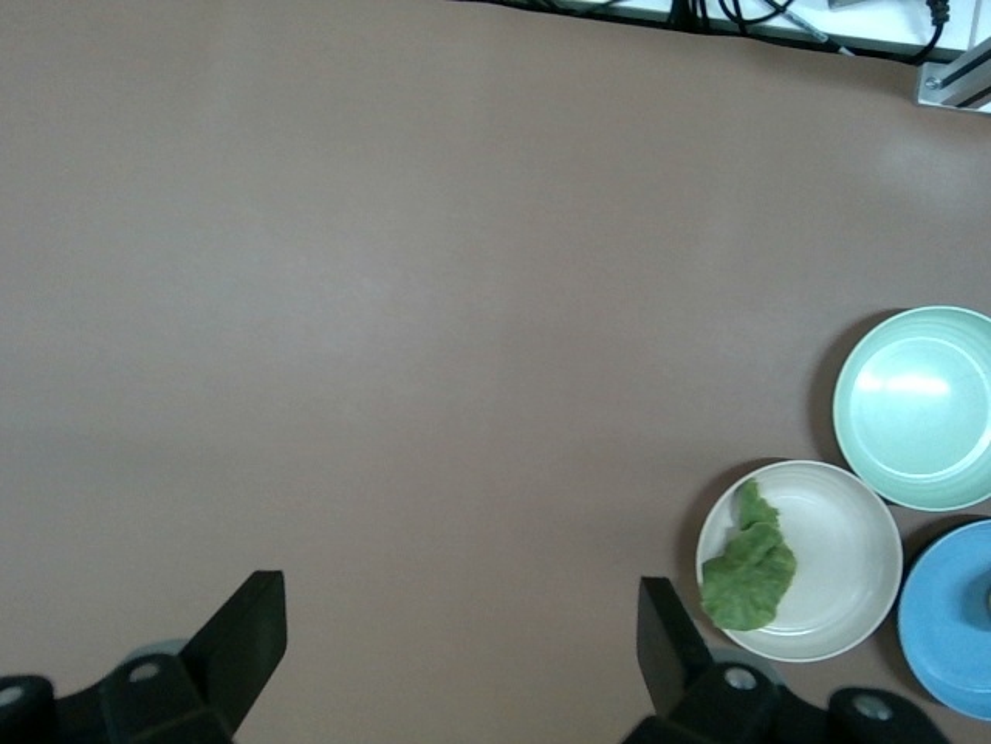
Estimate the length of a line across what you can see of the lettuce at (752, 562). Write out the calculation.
Actual size ~ 12.6 cm
Edge pixels: (720, 628), (777, 512)
Size in pixels = sqrt((777 - 720)**2 + (628 - 512)**2) = 129 px
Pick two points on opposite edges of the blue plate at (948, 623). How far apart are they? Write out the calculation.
Actual size ~ 16.1 cm
Edge pixels: (943, 535), (943, 704)
Size in pixels = 704 - 535 = 169 px
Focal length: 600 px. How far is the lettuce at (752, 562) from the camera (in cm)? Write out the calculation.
Distance from the camera = focal length * actual size / size in pixels = 600 * 12.6 / 129 = 58.6 cm
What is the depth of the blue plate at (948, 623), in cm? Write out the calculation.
Distance from the camera = focal length * actual size / size in pixels = 600 * 16.1 / 169 = 57.2 cm
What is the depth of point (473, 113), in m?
0.592
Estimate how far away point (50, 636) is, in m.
0.610
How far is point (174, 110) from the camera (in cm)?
59.6
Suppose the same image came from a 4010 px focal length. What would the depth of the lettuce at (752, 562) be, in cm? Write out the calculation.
Distance from the camera = focal length * actual size / size in pixels = 4010 * 12.6 / 129 = 391.7 cm
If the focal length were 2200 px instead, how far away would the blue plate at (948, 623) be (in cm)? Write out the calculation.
Distance from the camera = focal length * actual size / size in pixels = 2200 * 16.1 / 169 = 209.6 cm
